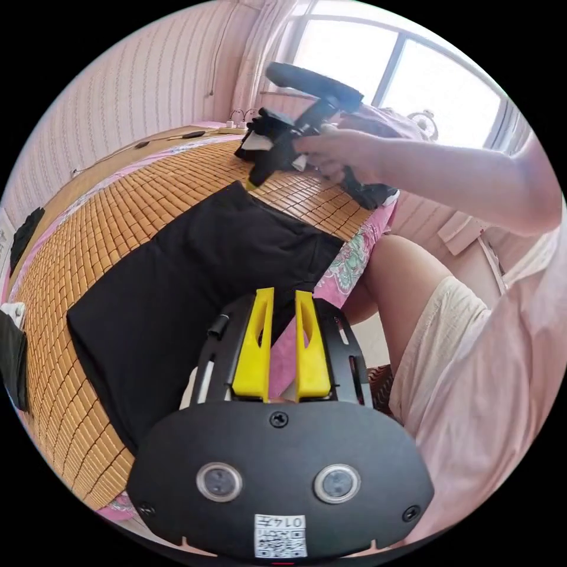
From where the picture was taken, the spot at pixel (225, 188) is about 31.9 centimeters away.
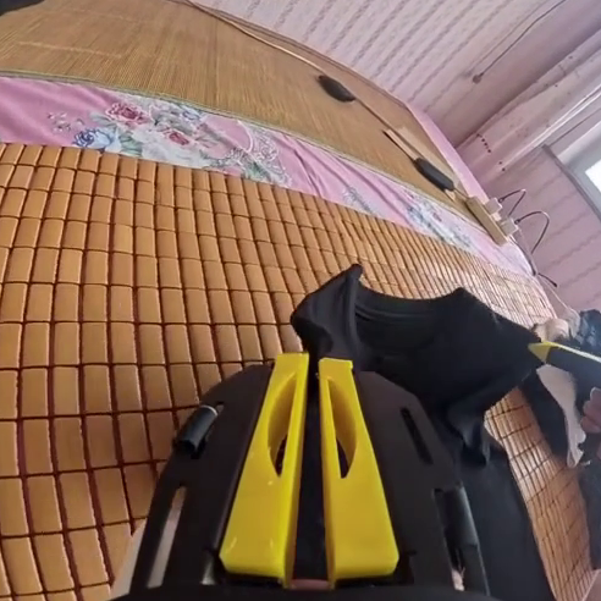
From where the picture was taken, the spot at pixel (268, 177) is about 44.3 centimeters away.
